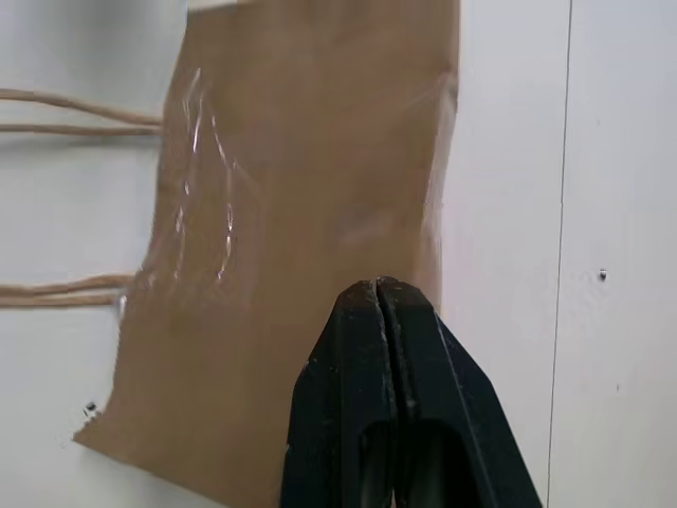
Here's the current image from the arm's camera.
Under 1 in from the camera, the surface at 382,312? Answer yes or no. No
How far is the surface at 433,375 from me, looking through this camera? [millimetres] 62
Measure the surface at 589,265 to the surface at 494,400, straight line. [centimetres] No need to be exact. 25
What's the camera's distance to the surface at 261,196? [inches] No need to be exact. 5
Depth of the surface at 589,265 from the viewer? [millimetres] 266
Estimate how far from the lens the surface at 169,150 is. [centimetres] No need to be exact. 15
